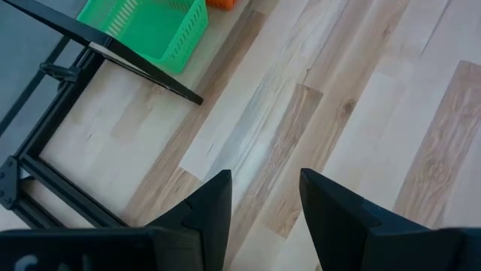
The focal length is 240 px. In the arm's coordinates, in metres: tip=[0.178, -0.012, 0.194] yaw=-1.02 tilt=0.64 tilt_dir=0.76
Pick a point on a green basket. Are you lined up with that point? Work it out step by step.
Green basket: pixel (159, 26)
Where the gripper would land, going straight down: (277, 198)
Gap right in the image: about -0.166 m
Gap up in the image: about 0.252 m
Image right, in the arm's axes = (cos(yaw), sin(yaw)) = (cos(-1.02), sin(-1.02)) = (0.523, -0.852)
Image up, in the arm's axes = (-sin(yaw), cos(yaw)) = (0.852, 0.523)
Move = gap right * image right + gap up * image up = -0.166 * (0.523, -0.852) + 0.252 * (0.852, 0.523) = (0.128, 0.273) m
New position = tip + move = (0.178, -0.012) + (0.128, 0.273) = (0.306, 0.261) m
Length of the move = sqrt(0.128^2 + 0.273^2) = 0.302 m
Lined up (within 0.02 m)? 0.302 >= 0.02, so no
